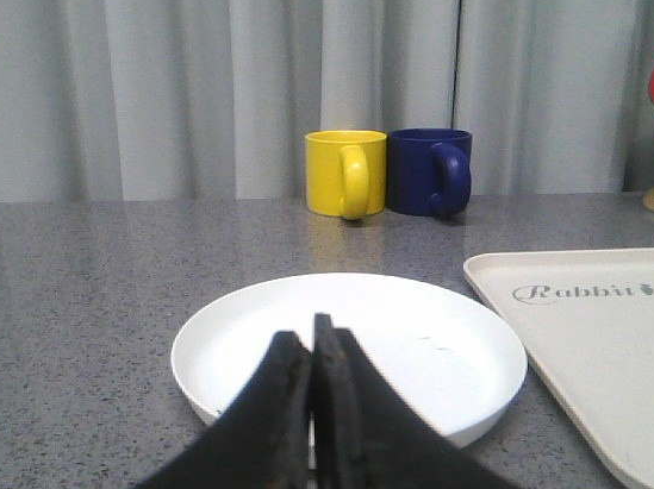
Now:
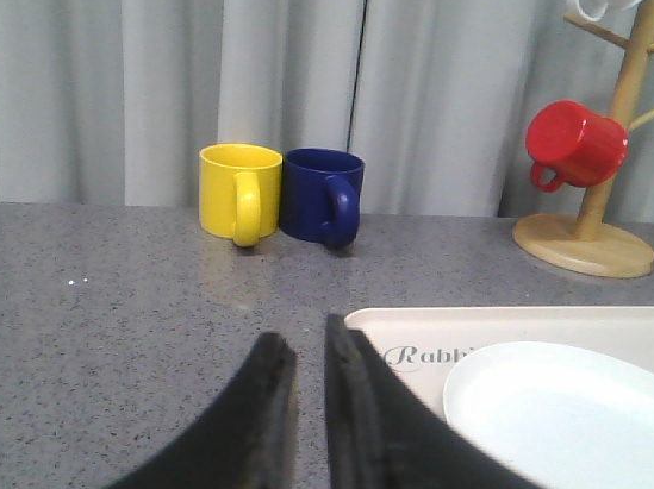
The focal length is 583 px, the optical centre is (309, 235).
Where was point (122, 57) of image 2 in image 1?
[230, 57]
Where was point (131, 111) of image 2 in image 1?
[240, 105]
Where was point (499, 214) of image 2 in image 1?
[625, 189]
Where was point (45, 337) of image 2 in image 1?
[170, 283]
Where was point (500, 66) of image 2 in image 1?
[610, 28]
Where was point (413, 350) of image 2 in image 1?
[546, 288]
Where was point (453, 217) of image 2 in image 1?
[572, 195]
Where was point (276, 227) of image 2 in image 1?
[384, 207]
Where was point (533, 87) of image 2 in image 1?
[648, 50]
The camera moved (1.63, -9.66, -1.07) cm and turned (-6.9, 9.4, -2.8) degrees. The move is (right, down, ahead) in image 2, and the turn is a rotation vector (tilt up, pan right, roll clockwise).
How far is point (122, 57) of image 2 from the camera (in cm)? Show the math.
Same point in image 1: (230, 57)
Lens distortion: small
Without the rotation = (230, 57) rotated by (6.9, -9.4, 2.8) degrees = (135, -38)
Parallax in y = -38 - 57 = -95 px
Pixels from centre = -38 - 235 = -273 px
Depth = (focal length * move down - pixels from centre * move ahead) / parallax = (583 * (-9.66) - (-273) * (-1.07)) / (-95) = (-5631.78 - 292.11) / (-95) = -5923.89 / (-95) = 62.4 cm
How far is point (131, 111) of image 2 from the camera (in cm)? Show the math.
Same point in image 1: (240, 105)
Lens distortion: small
Without the rotation = (240, 105) rotated by (6.9, -9.4, 2.8) degrees = (144, 17)
Parallax in y = 17 - 111 = -94 px
Pixels from centre = 17 - 235 = -218 px
Depth = (focal length * move down - pixels from centre * move ahead) / parallax = (583 * (-9.66) - (-218) * (-1.07)) / (-94) = (-5631.78 - 233.26) / (-94) = -5865.04 / (-94) = 62.4 cm
